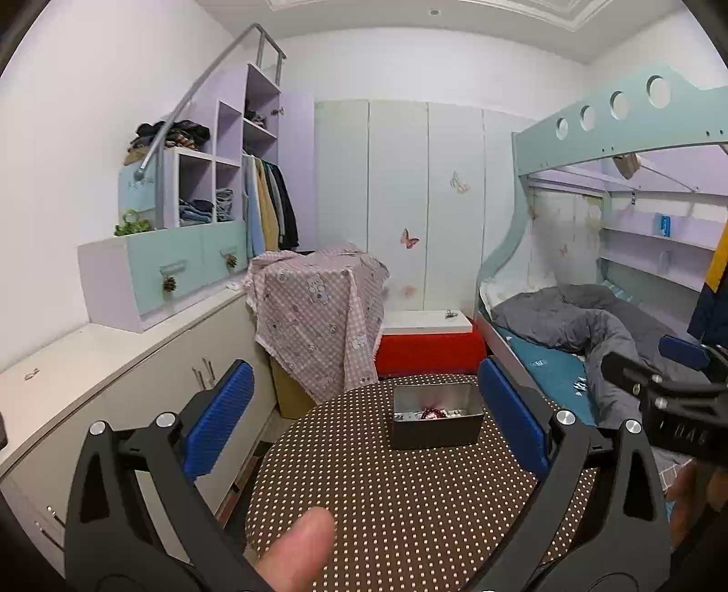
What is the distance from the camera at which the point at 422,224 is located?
1.806m

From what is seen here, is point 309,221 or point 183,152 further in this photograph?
point 309,221

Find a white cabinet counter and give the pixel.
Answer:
[91, 350]

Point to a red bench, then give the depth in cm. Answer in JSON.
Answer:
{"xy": [427, 350], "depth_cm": 162.5}

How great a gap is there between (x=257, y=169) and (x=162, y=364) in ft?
3.499

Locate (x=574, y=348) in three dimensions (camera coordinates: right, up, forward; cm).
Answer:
(102.7, -32.8, 107.3)

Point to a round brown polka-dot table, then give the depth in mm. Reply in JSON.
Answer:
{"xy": [409, 510], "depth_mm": 271}

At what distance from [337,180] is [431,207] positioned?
638mm

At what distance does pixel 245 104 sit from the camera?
1.277 meters

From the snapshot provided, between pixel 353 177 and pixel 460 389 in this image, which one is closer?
pixel 460 389

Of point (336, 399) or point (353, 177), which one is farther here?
point (353, 177)

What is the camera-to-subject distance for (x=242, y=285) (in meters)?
1.133

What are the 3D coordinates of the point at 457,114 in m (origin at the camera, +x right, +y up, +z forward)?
(0.630, 1.146, 1.605)

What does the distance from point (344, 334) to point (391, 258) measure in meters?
0.826

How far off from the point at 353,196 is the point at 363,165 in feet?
0.735

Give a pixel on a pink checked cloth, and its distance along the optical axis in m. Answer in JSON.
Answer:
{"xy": [318, 314], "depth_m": 1.192}

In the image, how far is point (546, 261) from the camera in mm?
1781

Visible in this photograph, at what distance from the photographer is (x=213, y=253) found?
102.4cm

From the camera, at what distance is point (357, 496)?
29.8 cm

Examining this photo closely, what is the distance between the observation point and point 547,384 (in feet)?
3.001

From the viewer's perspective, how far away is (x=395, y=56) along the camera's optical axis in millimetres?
1523

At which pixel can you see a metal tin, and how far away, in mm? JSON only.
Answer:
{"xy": [436, 421], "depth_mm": 367}
